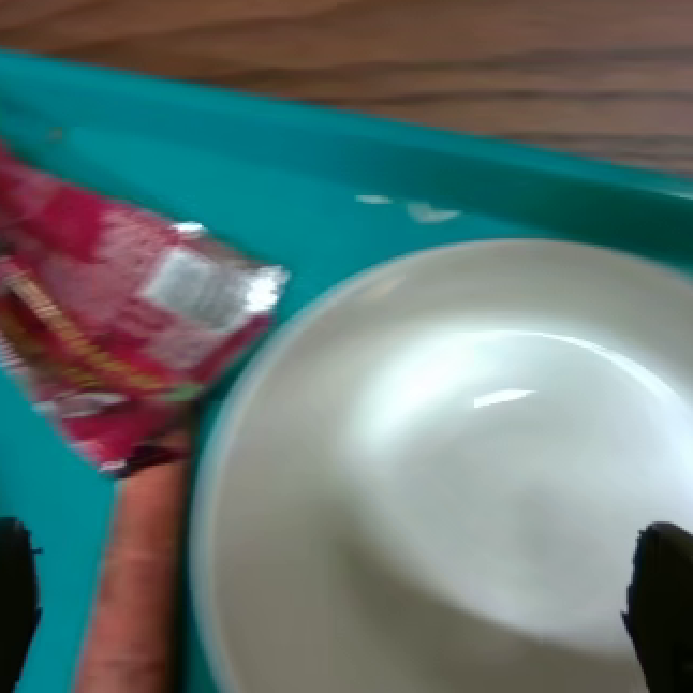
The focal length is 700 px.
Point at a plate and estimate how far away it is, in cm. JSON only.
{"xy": [520, 400], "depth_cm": 16.6}
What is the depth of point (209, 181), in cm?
19.7
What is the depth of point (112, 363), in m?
0.18
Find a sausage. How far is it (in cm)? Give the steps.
Position in the image: (129, 642)
Opposite edges: (100, 573), (177, 579)
Apparent size = √((177 - 100)² + (579 - 573)²) = 77 px
Actual size ≈ 2.0 cm
Depth = focal length × actual size / apparent size = 700 × 2.0 / 77 = 18.2 cm
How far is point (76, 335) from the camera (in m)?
0.19
